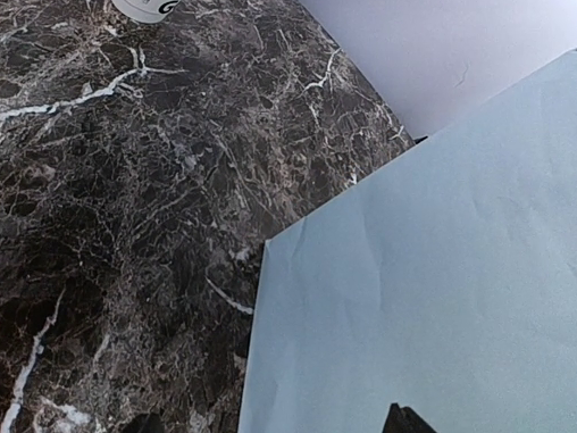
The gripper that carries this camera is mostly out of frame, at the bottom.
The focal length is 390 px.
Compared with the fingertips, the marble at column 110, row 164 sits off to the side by 11 cm to the left.
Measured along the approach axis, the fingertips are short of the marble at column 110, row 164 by 17 cm.
